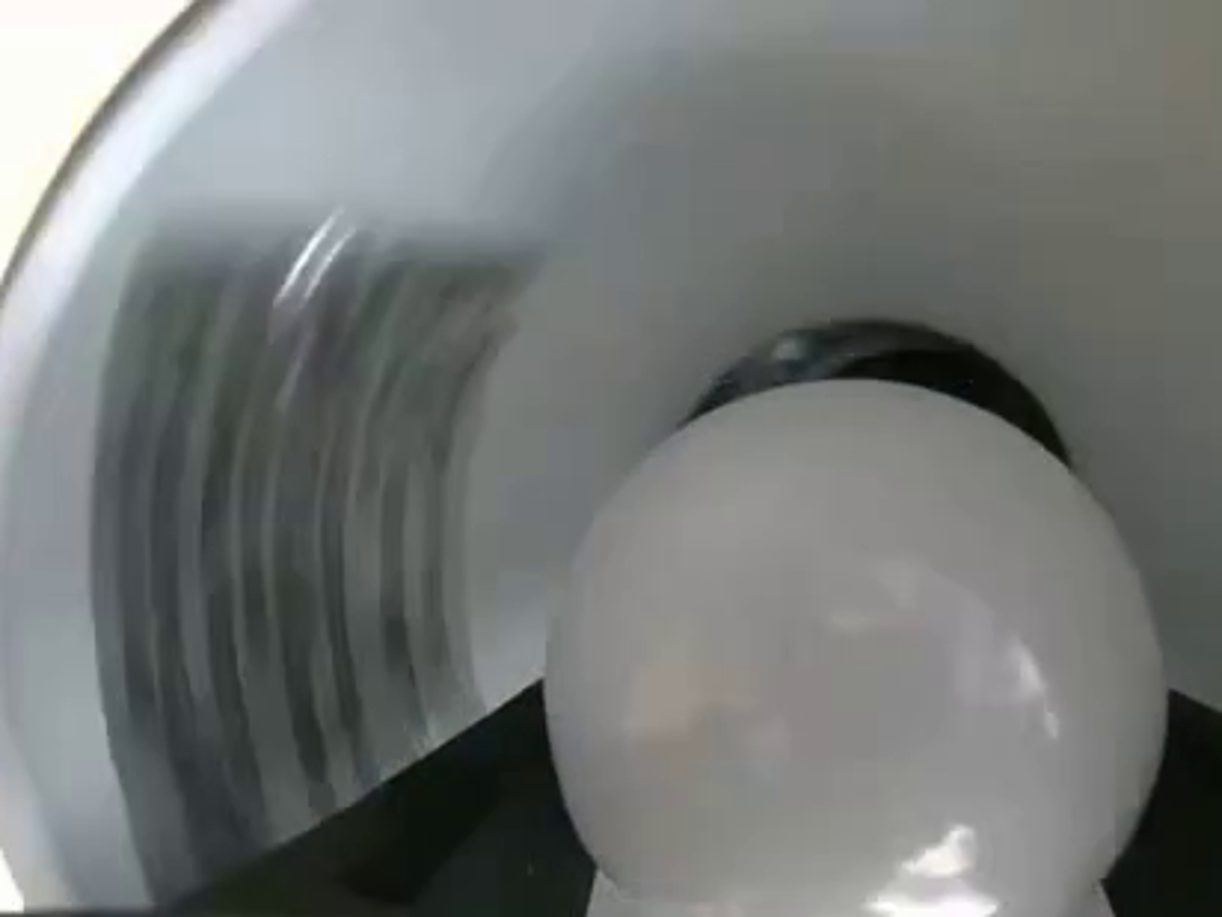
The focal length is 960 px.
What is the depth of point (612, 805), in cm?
7.8
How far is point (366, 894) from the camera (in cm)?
5.8
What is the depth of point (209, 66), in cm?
7.6
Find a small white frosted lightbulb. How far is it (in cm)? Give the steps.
Location: (852, 695)
Opposite edges: (573, 587), (1146, 799)
Size in pixels = sqrt((1146 - 573)**2 + (799 - 587)**2) = 611 px
Physical size ~ 5.1 cm
Distance from the camera = focal length * physical size / size in pixels = 960 * 5.1 / 611 = 8.0 cm
